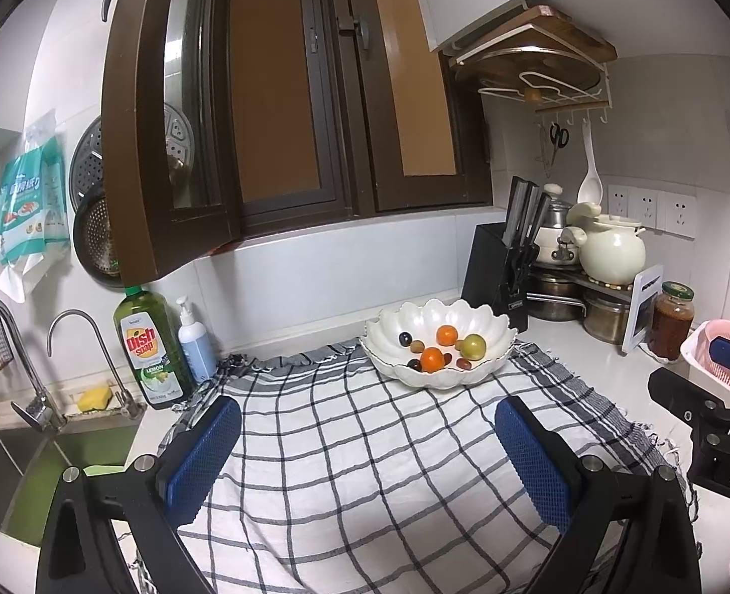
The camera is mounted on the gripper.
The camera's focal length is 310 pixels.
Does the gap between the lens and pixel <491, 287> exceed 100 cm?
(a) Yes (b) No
(b) No
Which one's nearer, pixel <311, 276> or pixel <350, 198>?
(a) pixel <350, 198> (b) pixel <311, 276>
(b) pixel <311, 276>
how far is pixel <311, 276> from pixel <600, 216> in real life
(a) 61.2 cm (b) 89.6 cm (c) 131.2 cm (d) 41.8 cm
(a) 61.2 cm
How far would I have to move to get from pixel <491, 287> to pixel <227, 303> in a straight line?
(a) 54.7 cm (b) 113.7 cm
(a) 54.7 cm
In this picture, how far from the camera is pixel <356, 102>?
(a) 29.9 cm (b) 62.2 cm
(b) 62.2 cm
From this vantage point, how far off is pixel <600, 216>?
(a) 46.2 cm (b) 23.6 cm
(a) 46.2 cm
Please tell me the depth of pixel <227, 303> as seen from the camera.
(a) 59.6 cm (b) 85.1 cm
(a) 59.6 cm
